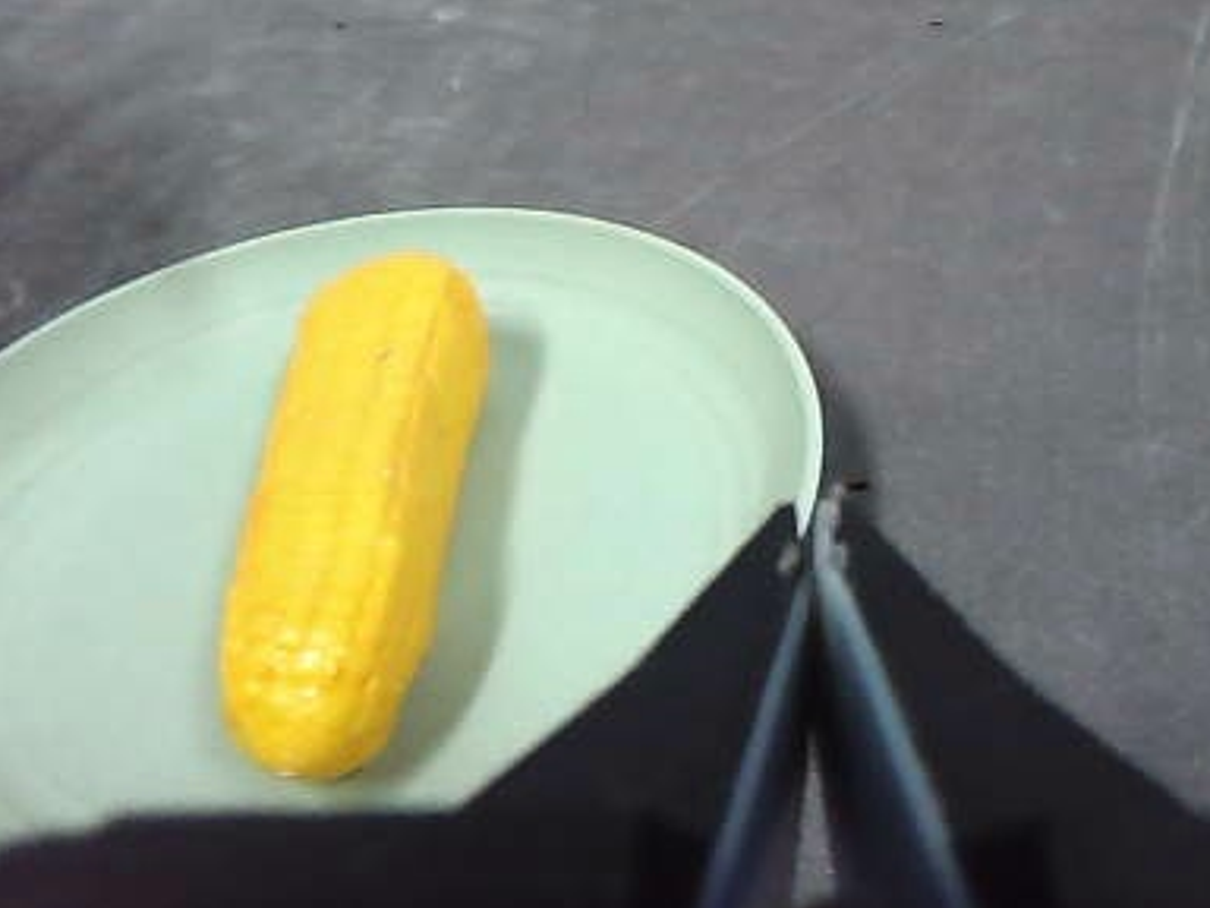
would the corn be more than 0.09 m across
A) Yes
B) No
Answer: B
